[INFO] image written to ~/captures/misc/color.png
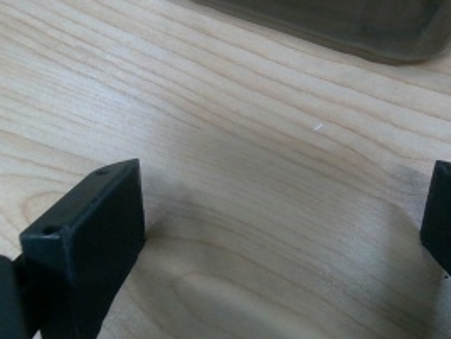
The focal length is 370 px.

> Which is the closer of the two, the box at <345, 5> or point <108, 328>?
point <108, 328>
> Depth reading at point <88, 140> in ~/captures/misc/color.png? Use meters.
approx. 0.120m
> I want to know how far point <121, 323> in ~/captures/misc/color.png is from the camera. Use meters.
approx. 0.094m
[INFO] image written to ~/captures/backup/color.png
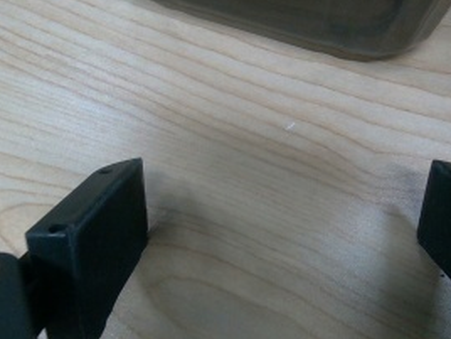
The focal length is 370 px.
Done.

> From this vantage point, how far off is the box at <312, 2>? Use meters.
approx. 0.121m
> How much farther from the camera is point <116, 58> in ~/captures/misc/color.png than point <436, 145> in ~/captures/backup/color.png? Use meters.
0.025m
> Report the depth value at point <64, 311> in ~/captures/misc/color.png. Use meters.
approx. 0.064m
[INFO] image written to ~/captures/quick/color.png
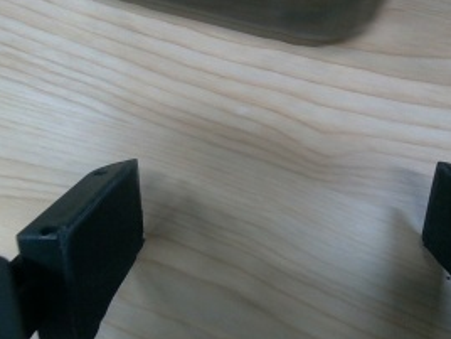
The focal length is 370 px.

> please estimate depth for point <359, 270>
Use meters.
approx. 0.097m
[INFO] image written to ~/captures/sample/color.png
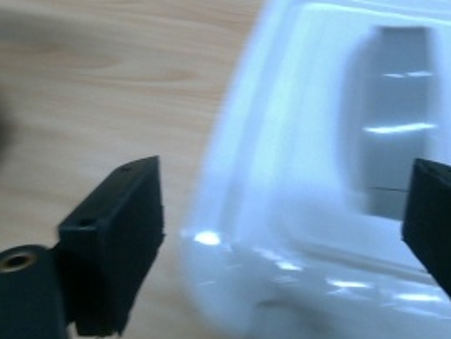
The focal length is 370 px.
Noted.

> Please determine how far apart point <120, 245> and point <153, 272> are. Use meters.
approx. 0.084m
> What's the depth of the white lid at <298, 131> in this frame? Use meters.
approx. 0.191m
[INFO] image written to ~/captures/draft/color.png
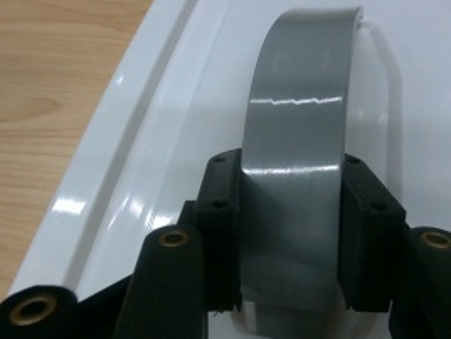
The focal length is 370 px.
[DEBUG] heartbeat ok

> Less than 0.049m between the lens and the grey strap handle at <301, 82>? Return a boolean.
false
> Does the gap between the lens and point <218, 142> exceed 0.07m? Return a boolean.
true
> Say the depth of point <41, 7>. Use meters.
approx. 0.202m
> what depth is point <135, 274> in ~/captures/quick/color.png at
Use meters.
approx. 0.101m
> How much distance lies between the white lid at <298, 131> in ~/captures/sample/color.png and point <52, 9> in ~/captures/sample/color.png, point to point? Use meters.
approx. 0.199m
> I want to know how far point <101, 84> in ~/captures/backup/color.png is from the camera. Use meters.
approx. 0.131m
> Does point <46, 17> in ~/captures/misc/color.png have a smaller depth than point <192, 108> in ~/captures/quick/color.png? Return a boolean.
false
